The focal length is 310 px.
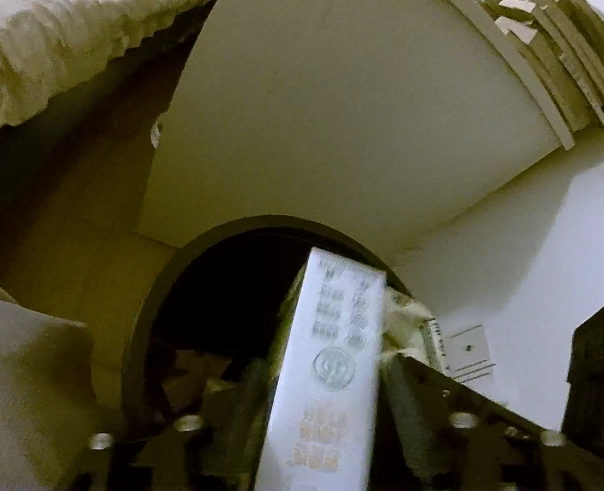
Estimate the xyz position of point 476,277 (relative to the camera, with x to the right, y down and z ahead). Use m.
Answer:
(0.326, 0.054, 0.518)

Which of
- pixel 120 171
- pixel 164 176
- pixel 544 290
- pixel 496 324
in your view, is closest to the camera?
pixel 544 290

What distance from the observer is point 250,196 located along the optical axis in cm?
59.0

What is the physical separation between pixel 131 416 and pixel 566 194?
0.633m

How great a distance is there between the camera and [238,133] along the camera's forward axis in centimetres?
47.6

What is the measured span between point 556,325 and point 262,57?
1.889ft

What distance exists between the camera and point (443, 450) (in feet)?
0.194

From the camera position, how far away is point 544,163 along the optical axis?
17.60 inches

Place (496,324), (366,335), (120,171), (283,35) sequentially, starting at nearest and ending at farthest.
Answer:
(366,335), (283,35), (496,324), (120,171)

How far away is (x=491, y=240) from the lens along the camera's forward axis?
0.513 m

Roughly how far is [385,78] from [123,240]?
0.637 m

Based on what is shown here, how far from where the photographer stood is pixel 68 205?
59.8 centimetres

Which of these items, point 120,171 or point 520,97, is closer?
point 520,97

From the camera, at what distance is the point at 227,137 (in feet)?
1.591

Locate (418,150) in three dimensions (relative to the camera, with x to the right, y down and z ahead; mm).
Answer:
(187, -161, 472)

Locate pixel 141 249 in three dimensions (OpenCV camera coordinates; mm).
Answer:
(-381, -2, 672)

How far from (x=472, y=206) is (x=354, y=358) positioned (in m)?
0.597

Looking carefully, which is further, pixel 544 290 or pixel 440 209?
pixel 440 209

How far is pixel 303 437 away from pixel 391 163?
0.487m

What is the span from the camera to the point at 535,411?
0.312 m

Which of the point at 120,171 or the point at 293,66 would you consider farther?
the point at 120,171

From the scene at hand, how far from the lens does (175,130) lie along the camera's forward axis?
1.558 ft

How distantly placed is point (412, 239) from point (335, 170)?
10.08 inches
